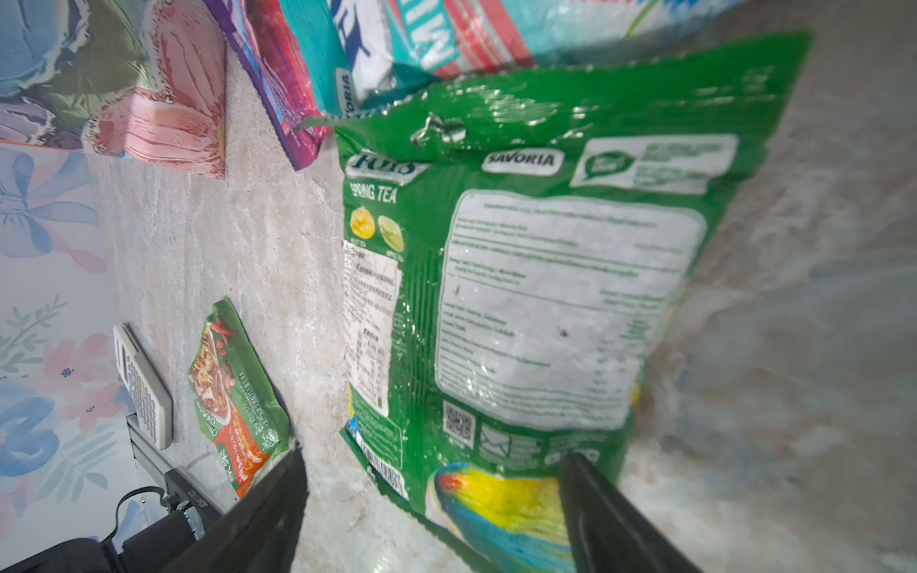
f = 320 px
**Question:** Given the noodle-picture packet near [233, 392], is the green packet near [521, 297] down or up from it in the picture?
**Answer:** up

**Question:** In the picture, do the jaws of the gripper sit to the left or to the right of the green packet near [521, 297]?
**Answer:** left

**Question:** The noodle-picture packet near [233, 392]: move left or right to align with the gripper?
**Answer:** right

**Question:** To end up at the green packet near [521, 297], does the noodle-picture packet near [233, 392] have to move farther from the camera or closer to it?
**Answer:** closer

